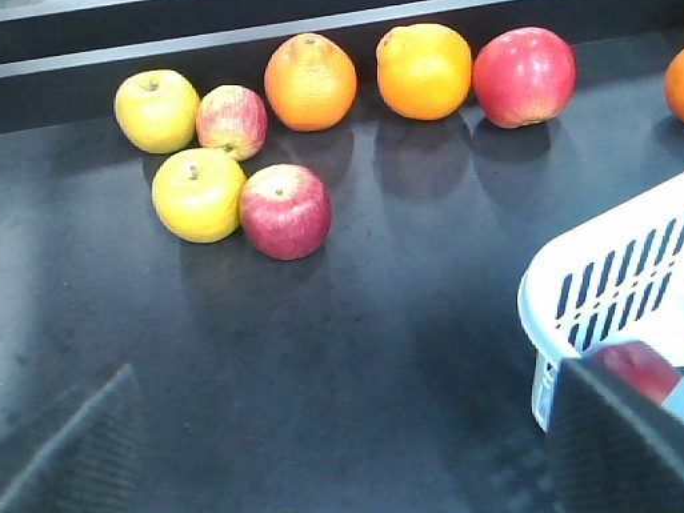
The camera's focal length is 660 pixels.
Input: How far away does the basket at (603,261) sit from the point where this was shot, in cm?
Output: The camera is 40.8 centimeters from the basket at (603,261).
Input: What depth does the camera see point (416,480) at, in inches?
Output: It's 17.7 inches away.
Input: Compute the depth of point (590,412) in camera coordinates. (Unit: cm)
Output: It's about 10.3 centimeters away.
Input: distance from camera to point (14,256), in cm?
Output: Its depth is about 60.2 centimeters.
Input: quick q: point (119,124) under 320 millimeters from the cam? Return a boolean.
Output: False
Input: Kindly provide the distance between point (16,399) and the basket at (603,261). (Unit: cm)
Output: Roughly 43.1 centimeters in a straight line.
